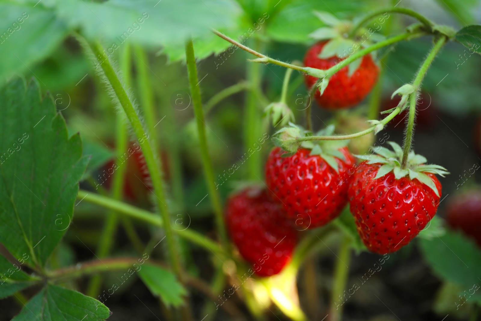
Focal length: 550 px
Operator: Work out how far the green calyx at (411,166) is from the camera's viewpoint. [centimeters]
Robot: 16.0 centimeters
Operator: Work out how far the ripe red strawberry at (393,199) is from the camera's viewpoint. [centimeters]
Robot: 15.5 centimeters
Operator: Work out how far the strawberry stem at (145,150) is from the camera's viewpoint. [centimeters]
Robot: 16.9 centimeters
Operator: Work out how far the green stalk at (115,183) is from the camera's viewpoint. [centimeters]
Robot: 23.0 centimeters
Operator: Work out how far the green strawberry leaf at (163,284) is from the camera's viewpoint. [centimeters]
Robot: 18.8 centimeters
Operator: Work out how far the point at (195,16) is from the camera's viewpoint. [centimeters]
Robot: 12.4 centimeters
Operator: farther from camera: the point at (49,228) or the point at (93,213)?
Robot: The point at (93,213)
